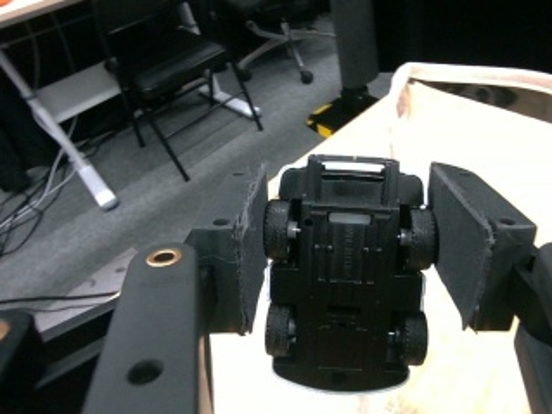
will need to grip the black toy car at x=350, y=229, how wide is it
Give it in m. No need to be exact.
Approximately 0.04 metres.
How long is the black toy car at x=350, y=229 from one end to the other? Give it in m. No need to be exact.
Best guess, 0.07 metres.
